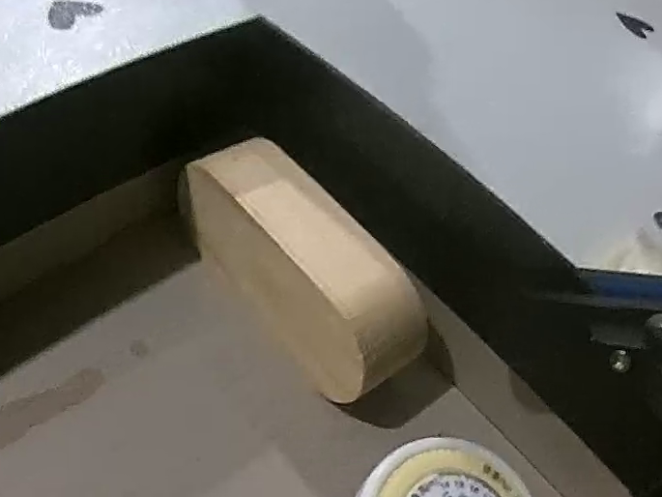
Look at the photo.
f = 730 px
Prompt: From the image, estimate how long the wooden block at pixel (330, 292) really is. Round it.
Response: 8 centimetres.

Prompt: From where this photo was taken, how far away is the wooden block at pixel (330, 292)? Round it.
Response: 18 centimetres.

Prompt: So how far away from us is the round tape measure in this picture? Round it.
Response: 18 centimetres.

